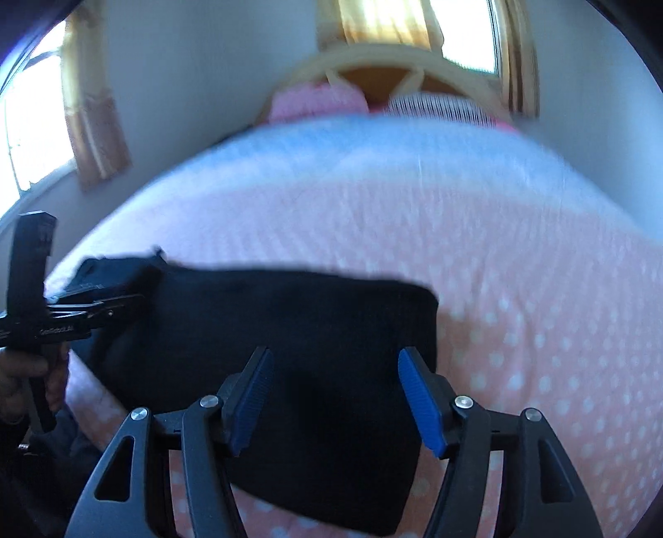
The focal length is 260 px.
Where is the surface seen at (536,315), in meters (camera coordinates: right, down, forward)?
(0.146, 0.022, 0.139)

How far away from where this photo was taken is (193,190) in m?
0.499

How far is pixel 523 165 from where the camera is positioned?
443 millimetres

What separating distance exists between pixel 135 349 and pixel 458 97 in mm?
1899

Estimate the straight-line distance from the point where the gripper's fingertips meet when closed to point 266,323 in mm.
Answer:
44

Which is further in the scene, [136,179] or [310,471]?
[136,179]

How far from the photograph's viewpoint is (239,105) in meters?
1.608

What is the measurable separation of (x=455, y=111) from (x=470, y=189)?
3.814ft

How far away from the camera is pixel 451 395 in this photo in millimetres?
72

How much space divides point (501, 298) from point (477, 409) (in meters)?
0.126

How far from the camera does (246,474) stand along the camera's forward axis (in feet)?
0.285

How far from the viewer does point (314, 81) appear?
1373mm

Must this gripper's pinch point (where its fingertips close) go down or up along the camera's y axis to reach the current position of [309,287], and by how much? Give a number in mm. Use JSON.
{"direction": "up", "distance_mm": 35}

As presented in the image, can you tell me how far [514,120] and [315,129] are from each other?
1.429m

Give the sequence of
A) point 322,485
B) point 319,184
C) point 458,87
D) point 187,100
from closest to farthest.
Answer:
point 322,485 → point 319,184 → point 458,87 → point 187,100

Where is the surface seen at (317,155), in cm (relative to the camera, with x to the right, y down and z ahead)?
(-3.7, -29.5, 53.0)

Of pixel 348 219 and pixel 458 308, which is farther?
pixel 348 219

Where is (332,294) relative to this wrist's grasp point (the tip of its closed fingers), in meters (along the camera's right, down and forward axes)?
(-0.002, -0.031, 0.010)

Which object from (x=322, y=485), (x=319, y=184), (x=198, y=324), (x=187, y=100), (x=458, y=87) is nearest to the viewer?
(x=322, y=485)

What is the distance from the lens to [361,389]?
106 millimetres

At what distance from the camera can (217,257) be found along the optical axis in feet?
0.872

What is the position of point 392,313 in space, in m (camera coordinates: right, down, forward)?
(0.030, 0.015, 0.127)

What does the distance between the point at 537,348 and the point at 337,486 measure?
14.2cm

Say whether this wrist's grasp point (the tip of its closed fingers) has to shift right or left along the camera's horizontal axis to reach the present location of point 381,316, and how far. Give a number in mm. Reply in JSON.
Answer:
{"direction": "right", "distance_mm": 23}

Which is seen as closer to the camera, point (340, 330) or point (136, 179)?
point (340, 330)

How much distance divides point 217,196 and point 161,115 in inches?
66.65

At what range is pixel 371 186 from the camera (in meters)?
0.354
